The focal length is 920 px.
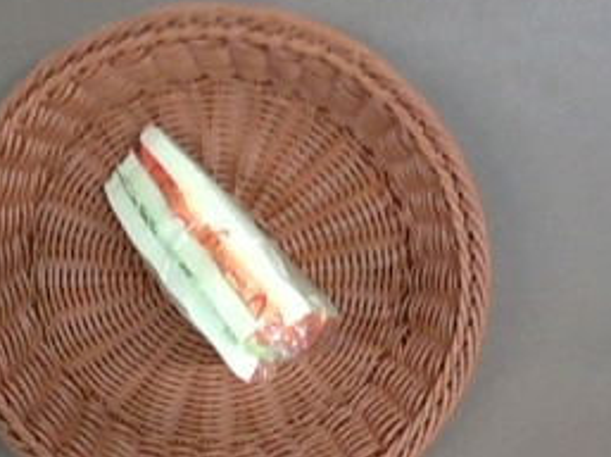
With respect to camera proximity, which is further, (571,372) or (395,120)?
(571,372)

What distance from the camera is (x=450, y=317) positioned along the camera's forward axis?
0.513 metres

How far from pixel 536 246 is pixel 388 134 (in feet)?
0.403

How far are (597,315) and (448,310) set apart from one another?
11.4 centimetres

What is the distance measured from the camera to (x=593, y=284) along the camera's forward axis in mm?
566

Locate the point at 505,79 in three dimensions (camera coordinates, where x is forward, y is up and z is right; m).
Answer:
(0.547, 0.086, 0.116)

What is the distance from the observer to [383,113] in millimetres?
501

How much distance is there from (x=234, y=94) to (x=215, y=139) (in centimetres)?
2.8

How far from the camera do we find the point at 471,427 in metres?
0.575

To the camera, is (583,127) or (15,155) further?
(583,127)

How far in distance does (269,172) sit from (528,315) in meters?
0.182

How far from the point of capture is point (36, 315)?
21.13 inches

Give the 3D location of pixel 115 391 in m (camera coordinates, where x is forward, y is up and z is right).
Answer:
(0.547, -0.098, -0.115)

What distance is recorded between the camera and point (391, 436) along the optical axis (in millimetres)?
520

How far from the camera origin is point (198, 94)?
1.717 feet

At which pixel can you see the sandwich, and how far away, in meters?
(217,258), 0.450 meters

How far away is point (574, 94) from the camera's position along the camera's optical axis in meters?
0.550

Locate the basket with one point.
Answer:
(36, 372)

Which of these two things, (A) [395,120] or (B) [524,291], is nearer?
(A) [395,120]
